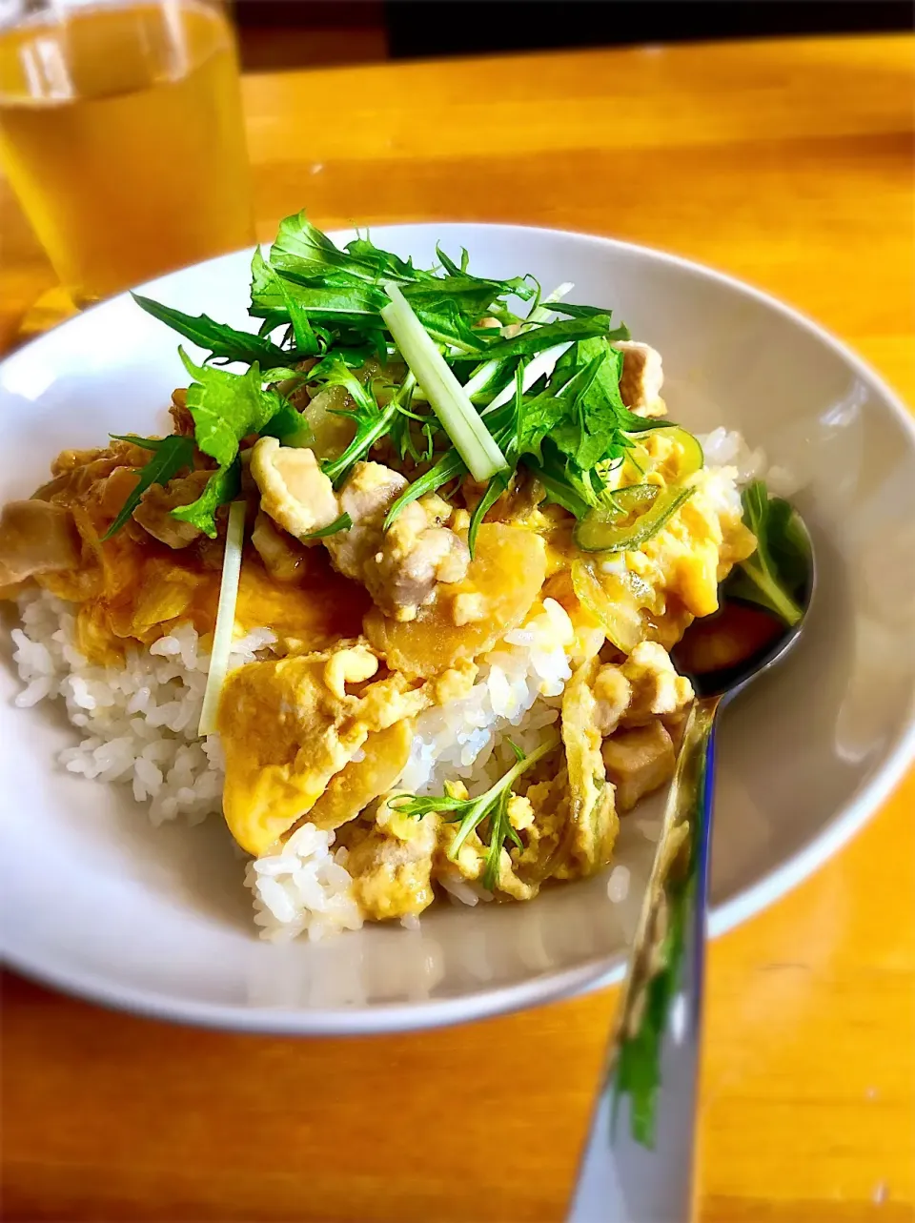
Question: Please report the distance between the lens and the green leafy garnish at column 423, row 371.
Answer: 315 mm

Question: How far is the white steamed rice at column 190, row 765 from where the picture was taken?
Answer: 334 mm

Question: How long is the green leafy garnish at column 423, row 371 please?
Answer: 121 mm

Question: wondering how long the white steamed rice at column 190, row 765 is
Answer: 176 mm

Question: Now find how far the green leafy garnish at column 423, row 371 is from the white steamed rice at column 190, row 765.
Answer: 105 mm

